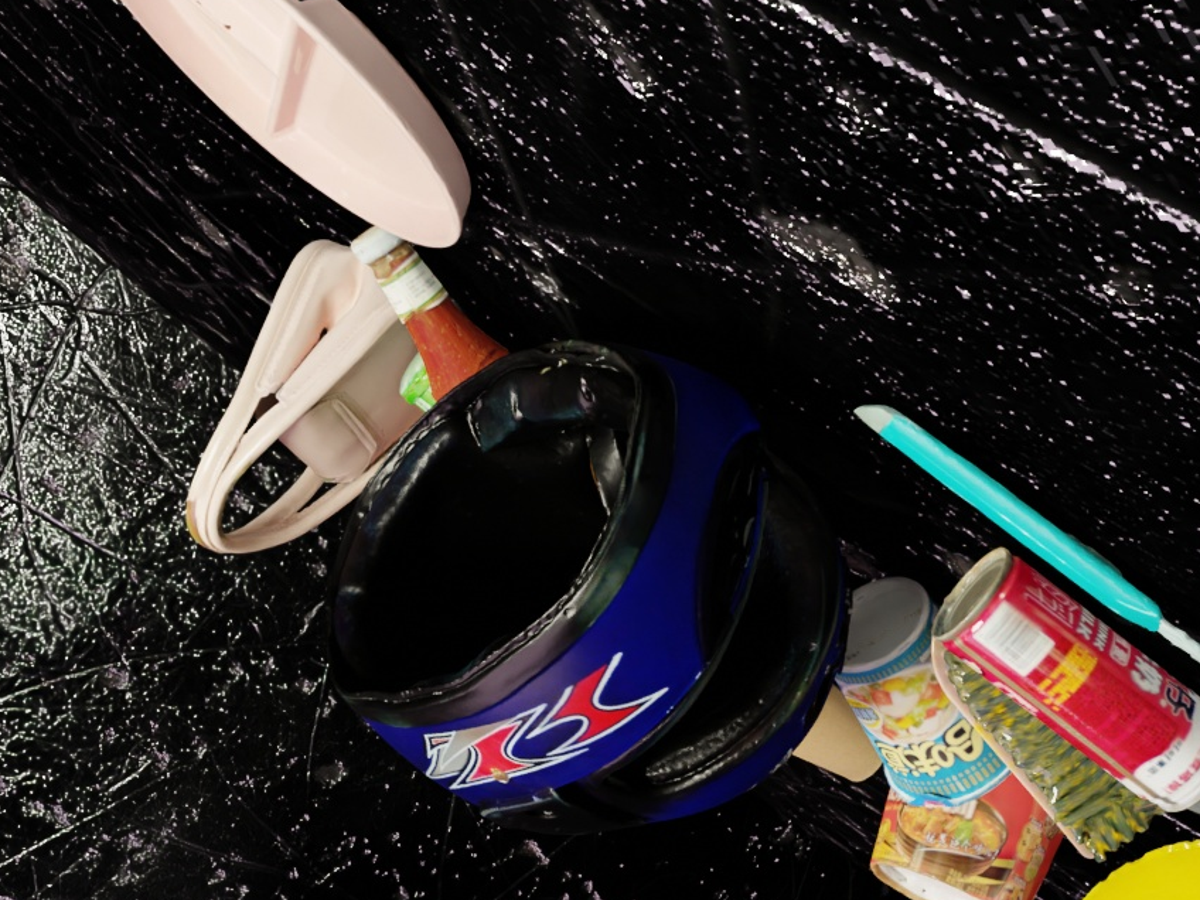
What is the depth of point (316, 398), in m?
0.899
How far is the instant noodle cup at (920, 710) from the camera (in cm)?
75.1
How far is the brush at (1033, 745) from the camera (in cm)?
65.8
